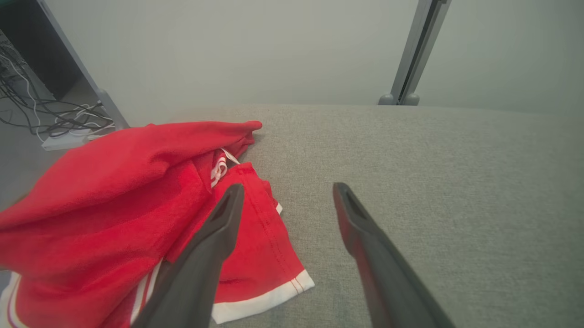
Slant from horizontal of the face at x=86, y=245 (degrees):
32
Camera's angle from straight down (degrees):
45
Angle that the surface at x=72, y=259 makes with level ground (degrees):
58
